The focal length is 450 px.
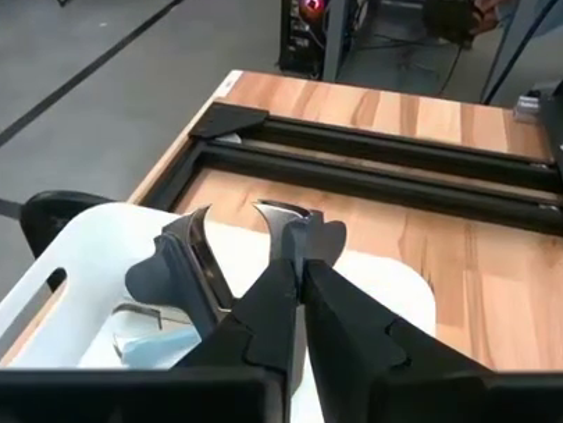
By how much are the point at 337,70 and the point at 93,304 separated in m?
1.534

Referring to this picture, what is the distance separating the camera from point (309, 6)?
2014mm

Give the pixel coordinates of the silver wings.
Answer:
[299,231]

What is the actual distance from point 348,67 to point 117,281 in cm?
170.1

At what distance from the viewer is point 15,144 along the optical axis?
186.2 cm

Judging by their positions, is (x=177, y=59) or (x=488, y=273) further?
(x=177, y=59)

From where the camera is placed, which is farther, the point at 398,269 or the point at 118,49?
the point at 118,49

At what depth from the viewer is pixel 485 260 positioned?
338 millimetres

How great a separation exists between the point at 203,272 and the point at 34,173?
185.7 centimetres

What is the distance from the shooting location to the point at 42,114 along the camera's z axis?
2.036 metres

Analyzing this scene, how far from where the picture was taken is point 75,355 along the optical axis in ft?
0.841

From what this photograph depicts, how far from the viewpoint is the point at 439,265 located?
334 mm

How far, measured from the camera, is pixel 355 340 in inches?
2.71

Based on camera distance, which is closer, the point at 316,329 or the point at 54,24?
the point at 316,329

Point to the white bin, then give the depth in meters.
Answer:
(77, 273), 0.249 meters

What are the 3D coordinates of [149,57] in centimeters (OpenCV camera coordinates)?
(-75.0, -87.0, 249.1)

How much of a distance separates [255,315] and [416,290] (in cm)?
15.9

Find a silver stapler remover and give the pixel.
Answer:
(185,265)

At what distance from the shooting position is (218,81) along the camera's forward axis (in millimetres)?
2298

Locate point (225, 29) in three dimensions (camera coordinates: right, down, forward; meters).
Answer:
(-0.352, -1.140, 2.783)
